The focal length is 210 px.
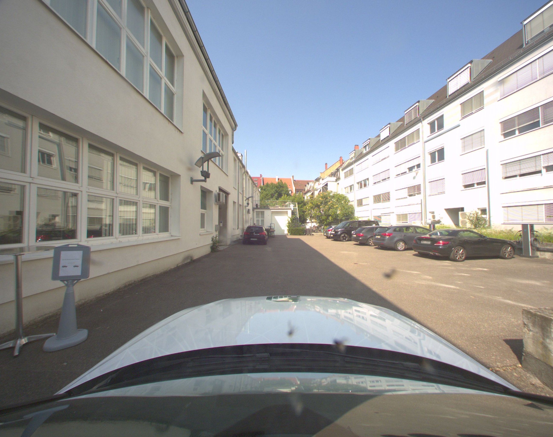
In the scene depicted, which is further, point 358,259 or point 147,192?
point 358,259

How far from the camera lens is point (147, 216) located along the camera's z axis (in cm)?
636

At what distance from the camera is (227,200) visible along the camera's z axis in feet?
46.4

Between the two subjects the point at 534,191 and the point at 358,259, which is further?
the point at 534,191

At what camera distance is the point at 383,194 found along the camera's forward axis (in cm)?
3218

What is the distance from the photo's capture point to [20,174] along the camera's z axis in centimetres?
301

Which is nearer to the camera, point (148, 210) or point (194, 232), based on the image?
point (148, 210)

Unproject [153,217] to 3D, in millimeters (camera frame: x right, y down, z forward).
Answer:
(-3925, 16, 6427)

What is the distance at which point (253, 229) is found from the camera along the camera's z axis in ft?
49.2

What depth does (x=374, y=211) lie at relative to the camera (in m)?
31.4

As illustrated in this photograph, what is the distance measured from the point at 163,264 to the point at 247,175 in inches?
806

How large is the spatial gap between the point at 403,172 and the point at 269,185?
41710 mm

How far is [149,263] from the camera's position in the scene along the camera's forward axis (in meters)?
5.58

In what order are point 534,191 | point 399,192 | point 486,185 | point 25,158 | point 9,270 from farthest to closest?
point 399,192 → point 486,185 → point 534,191 → point 25,158 → point 9,270

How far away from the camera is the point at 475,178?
16.9 meters

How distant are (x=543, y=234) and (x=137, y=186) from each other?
15.9m

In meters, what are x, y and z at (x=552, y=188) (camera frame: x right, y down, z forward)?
(16.35, -1.71, 12.45)

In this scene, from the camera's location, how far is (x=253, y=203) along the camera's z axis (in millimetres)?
33008

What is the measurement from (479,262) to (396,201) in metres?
20.2

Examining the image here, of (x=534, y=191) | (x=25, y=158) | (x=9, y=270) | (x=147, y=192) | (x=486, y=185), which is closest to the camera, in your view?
(x=9, y=270)

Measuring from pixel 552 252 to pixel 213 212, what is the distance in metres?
15.1

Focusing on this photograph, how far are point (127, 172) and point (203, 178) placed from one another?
382 cm

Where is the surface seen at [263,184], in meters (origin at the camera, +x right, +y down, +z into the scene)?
(-6.24, -11.71, 75.97)
